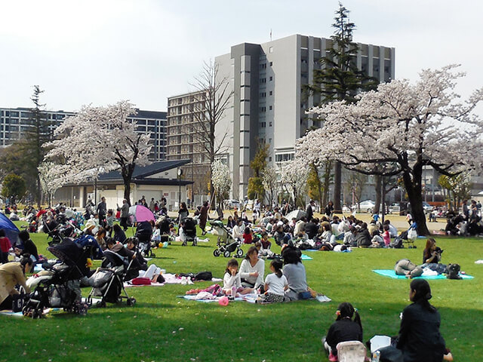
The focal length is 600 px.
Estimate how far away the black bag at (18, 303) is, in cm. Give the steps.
Edges: (19, 293), (19, 312)
True span ≈ 30.0 cm
Span in pixels = 312 - 293 = 19 px
Depth = focal length * true span / span in pixels = 600 * 30.0 / 19 = 947.4 cm
